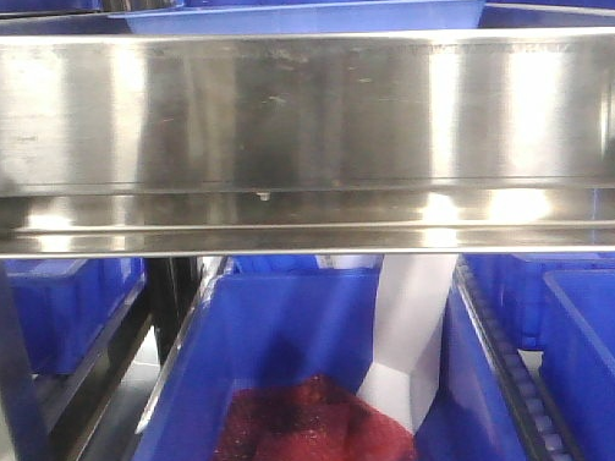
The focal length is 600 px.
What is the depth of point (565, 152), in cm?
26.2
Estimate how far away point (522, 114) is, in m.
0.257
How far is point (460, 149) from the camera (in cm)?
26.0
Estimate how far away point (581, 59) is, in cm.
25.3
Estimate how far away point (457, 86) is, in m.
0.254
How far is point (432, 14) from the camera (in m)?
0.491
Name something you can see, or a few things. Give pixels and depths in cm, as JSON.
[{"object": "blue plastic tray", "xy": [411, 15], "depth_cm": 49.1}]
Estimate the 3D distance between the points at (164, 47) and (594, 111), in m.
0.184
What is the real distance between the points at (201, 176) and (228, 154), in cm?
1.6
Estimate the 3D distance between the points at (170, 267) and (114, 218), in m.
0.972
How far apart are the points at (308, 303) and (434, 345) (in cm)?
19.0
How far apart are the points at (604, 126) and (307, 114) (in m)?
0.128
